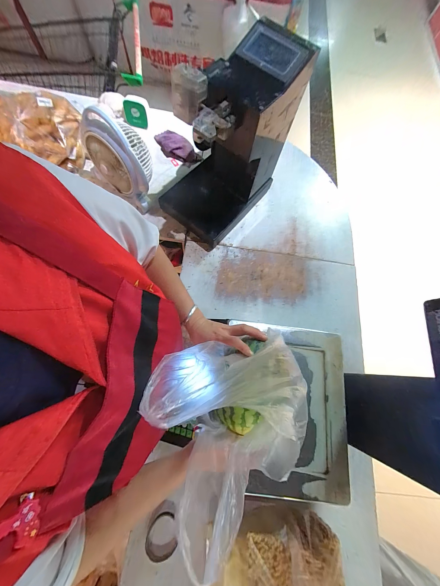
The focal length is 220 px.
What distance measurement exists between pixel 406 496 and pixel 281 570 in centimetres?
145.4

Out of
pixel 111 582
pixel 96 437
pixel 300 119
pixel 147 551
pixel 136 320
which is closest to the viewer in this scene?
pixel 96 437

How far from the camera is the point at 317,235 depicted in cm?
82.6

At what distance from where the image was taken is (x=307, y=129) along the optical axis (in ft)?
4.39

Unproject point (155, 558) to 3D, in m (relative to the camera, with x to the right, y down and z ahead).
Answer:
(-0.148, 0.614, 0.500)

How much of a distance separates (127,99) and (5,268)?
1.00 meters

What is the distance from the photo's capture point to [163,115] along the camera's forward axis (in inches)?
36.41

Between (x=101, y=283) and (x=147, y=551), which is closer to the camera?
(x=101, y=283)

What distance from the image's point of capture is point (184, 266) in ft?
2.45

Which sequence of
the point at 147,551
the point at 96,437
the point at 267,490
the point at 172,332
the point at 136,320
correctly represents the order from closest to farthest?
the point at 96,437 < the point at 136,320 < the point at 172,332 < the point at 267,490 < the point at 147,551

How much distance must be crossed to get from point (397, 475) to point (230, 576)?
154.0 cm

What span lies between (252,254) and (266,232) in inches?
4.31

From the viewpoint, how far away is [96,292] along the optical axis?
0.23m

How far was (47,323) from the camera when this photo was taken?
18.4 cm

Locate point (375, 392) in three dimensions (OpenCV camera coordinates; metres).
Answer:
(0.342, 0.219, 0.477)

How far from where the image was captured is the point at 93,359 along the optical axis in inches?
8.16

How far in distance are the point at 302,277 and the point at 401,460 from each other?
1.681 feet

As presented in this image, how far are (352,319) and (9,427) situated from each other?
2.639 ft

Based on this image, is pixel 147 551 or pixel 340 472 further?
pixel 147 551

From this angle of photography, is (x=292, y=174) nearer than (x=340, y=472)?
No

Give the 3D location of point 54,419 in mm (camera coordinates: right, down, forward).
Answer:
(-139, 106, 182)

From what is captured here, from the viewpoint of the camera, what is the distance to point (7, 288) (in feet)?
0.54

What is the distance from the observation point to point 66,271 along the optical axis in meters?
0.21
